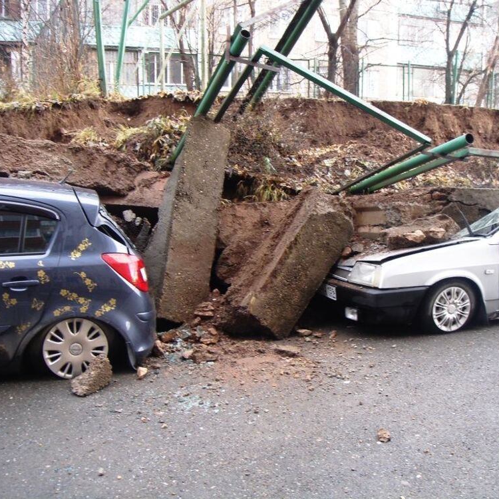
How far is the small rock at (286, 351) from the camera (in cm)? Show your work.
Opposite edges: (273, 349), (299, 352)
Real size ≈ 25.7 cm
Size in the image = √((299 − 273)² + (352 − 349)²) = 26 px
Focal length ≈ 600 px
Depth = focal length × real size ÷ size in the image = 600 × 25.7 ÷ 26 = 593.1 cm
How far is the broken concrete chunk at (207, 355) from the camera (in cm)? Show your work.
Opposite edges: (191, 354), (219, 354)
Real size ≈ 26.5 cm
Size in the image = 219 − 191 = 28 px
Depth = focal length × real size ÷ size in the image = 600 × 26.5 ÷ 28 = 567.9 cm
